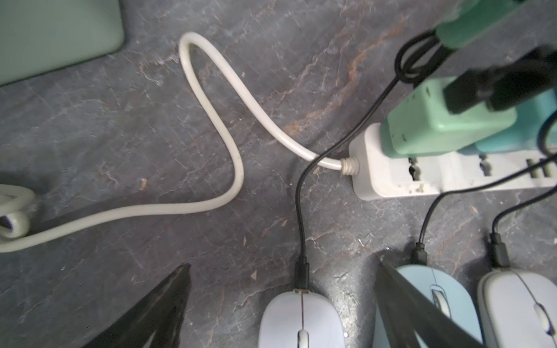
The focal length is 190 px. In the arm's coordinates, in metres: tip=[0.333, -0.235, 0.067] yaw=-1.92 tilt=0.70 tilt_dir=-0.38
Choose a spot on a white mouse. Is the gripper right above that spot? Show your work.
White mouse: at (300, 322)
Spot straight below the gripper: (279, 257)
Error right in the picture ≈ 0.013 m
Error up in the picture ≈ -0.033 m
Picture right, in the arm's axes = (cos(yaw), sin(yaw)) = (cos(-1.92), sin(-1.92)) = (-0.342, -0.940)
Picture up, in the arm's axes = (-sin(yaw), cos(yaw)) = (0.940, -0.342)
Move = error right × picture right + error up × picture up = 0.013 × (-0.342, -0.940) + (-0.033) × (0.940, -0.342) = (-0.035, -0.001) m
Target = tip + move = (0.333, -0.235) + (-0.035, -0.001) = (0.298, -0.236) m
Distance to move = √((-0.035)² + (-0.001)²) = 0.035 m
Lined up (within 0.02 m)? 0.035 ≥ 0.02, so no
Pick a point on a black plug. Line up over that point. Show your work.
Black plug: at (496, 247)
Spot straight below the gripper: (279, 257)
Error right in the picture ≈ 0.162 m
Error up in the picture ≈ 0.006 m
Picture right, in the arm's axes = (cos(yaw), sin(yaw)) = (cos(-1.92), sin(-1.92)) = (-0.342, -0.940)
Picture up, in the arm's axes = (-sin(yaw), cos(yaw)) = (0.940, -0.342)
Move = error right × picture right + error up × picture up = 0.162 × (-0.342, -0.940) + 0.006 × (0.940, -0.342) = (-0.050, -0.154) m
Target = tip + move = (0.333, -0.235) + (-0.050, -0.154) = (0.283, -0.389) m
Distance to move = √((-0.050)² + (-0.154)²) = 0.162 m
Already lined up (within 0.02 m)? 0.162 ≥ 0.02, so no
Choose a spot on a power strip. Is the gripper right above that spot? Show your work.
Power strip: at (387, 178)
Spot straight below the gripper: (279, 257)
Error right in the picture ≈ 0.071 m
Error up in the picture ≈ 0.051 m
Picture right, in the arm's axes = (cos(yaw), sin(yaw)) = (cos(-1.92), sin(-1.92)) = (-0.342, -0.940)
Picture up, in the arm's axes = (-sin(yaw), cos(yaw)) = (0.940, -0.342)
Move = error right × picture right + error up × picture up = 0.071 × (-0.342, -0.940) + 0.051 × (0.940, -0.342) = (0.024, -0.084) m
Target = tip + move = (0.333, -0.235) + (0.024, -0.084) = (0.357, -0.319) m
Distance to move = √(0.024² + (-0.084)²) = 0.087 m
Lined up (within 0.02 m)? 0.087 ≥ 0.02, so no
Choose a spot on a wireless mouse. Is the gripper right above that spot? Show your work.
Wireless mouse: at (507, 322)
Spot straight below the gripper: (279, 257)
Error right in the picture ≈ 0.146 m
Error up in the picture ≈ -0.035 m
Picture right, in the arm's axes = (cos(yaw), sin(yaw)) = (cos(-1.92), sin(-1.92)) = (-0.342, -0.940)
Picture up, in the arm's axes = (-sin(yaw), cos(yaw)) = (0.940, -0.342)
Move = error right × picture right + error up × picture up = 0.146 × (-0.342, -0.940) + (-0.035) × (0.940, -0.342) = (-0.083, -0.125) m
Target = tip + move = (0.333, -0.235) + (-0.083, -0.125) = (0.250, -0.360) m
Distance to move = √((-0.083)² + (-0.125)²) = 0.150 m
Lined up (within 0.02 m)? 0.150 ≥ 0.02, so no
